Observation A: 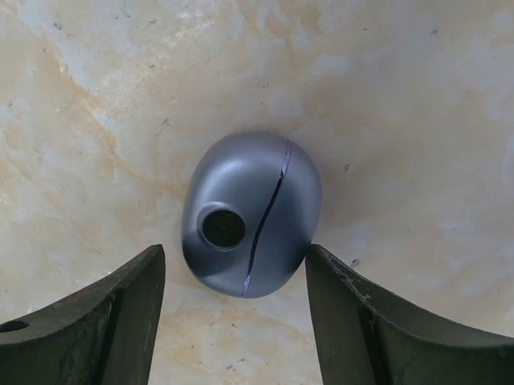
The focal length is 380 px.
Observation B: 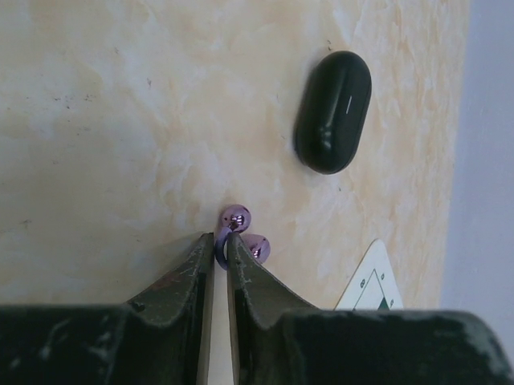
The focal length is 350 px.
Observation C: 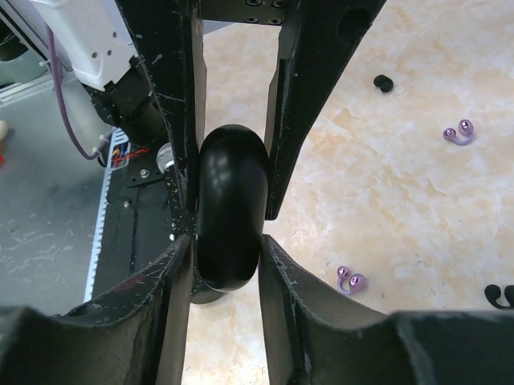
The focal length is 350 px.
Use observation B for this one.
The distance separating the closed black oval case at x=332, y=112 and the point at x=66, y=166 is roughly 5.0 inches.
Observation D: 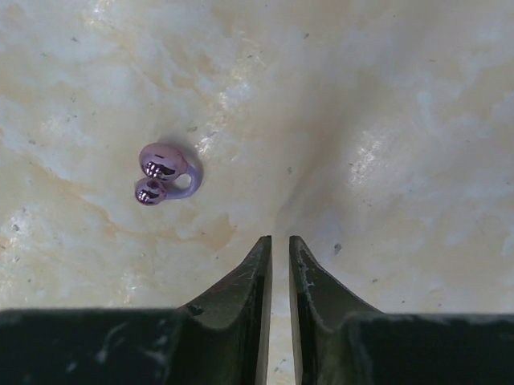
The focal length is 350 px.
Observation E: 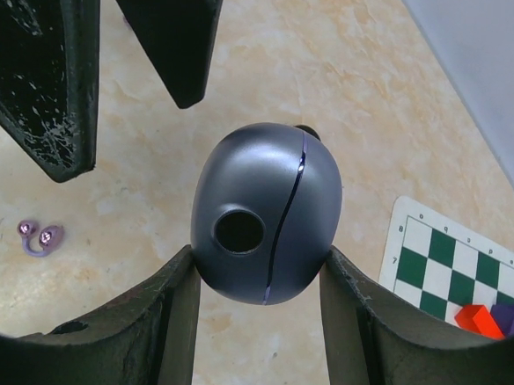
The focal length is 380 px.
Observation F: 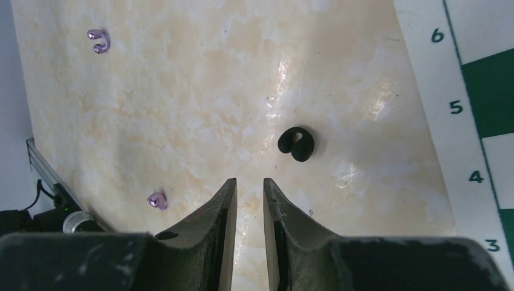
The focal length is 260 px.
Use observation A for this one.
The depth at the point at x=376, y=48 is 5.2 inches.
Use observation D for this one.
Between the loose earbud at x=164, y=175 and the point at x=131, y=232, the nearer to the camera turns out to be the loose earbud at x=164, y=175.
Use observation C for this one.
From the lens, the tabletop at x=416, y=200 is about 15.3 inches away.
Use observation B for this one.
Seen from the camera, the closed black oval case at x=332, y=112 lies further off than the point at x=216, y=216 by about 0.9 inches.
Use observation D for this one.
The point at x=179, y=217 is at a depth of 6.6 inches.
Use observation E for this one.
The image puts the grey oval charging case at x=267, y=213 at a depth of 4.4 inches.
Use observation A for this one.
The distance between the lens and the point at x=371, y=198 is 6.0 inches.
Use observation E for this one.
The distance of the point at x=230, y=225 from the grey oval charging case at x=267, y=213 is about 0.5 inches.
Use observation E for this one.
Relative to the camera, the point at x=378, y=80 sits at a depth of 18.0 inches.
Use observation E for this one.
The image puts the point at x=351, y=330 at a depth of 3.5 inches.
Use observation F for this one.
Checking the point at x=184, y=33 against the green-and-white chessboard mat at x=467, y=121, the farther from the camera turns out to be the point at x=184, y=33.
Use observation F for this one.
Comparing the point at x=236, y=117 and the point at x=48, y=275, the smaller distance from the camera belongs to the point at x=48, y=275.
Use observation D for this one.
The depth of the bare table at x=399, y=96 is 5.3 inches.
